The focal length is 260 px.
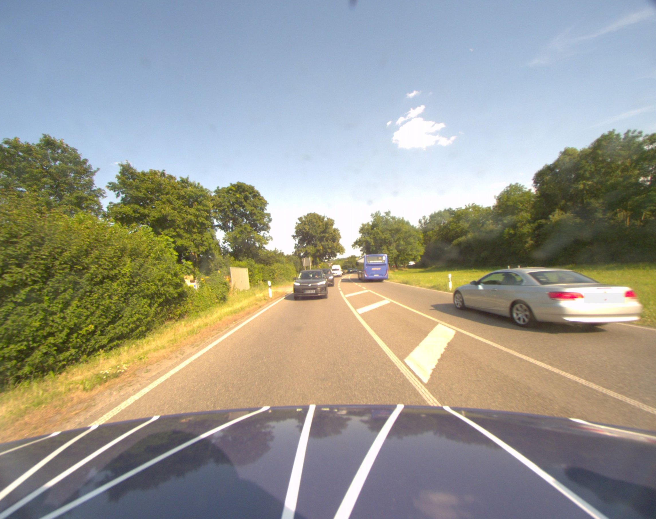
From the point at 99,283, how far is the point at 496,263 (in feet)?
211

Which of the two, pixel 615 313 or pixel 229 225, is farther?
pixel 229 225

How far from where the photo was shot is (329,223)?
55.2 meters

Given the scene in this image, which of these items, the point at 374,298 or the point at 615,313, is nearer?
the point at 615,313

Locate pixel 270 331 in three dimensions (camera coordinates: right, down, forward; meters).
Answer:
(-1.69, 2.06, 7.29)

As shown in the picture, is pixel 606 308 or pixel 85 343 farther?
pixel 85 343

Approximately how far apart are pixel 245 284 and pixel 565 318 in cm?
2570

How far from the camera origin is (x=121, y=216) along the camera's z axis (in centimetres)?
3028

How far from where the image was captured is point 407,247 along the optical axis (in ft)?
217

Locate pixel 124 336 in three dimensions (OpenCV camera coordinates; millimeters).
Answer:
(-4867, 1816, 5808)

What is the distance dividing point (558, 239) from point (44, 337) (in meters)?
56.3

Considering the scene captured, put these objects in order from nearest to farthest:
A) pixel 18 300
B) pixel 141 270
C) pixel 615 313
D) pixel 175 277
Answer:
1. pixel 18 300
2. pixel 615 313
3. pixel 141 270
4. pixel 175 277

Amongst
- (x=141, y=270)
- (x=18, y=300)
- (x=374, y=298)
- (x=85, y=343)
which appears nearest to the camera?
(x=18, y=300)

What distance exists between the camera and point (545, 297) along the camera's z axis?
566cm

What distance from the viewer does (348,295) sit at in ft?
53.9

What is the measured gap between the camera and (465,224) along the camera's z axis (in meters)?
77.6

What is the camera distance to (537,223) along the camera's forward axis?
46.9 meters

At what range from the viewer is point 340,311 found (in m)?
10.3

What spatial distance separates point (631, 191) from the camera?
3444cm

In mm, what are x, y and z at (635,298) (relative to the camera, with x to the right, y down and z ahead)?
(4981, 649, 4520)

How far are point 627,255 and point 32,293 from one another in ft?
171

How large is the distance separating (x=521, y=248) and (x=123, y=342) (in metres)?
58.3

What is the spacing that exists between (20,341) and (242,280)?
74.7 ft
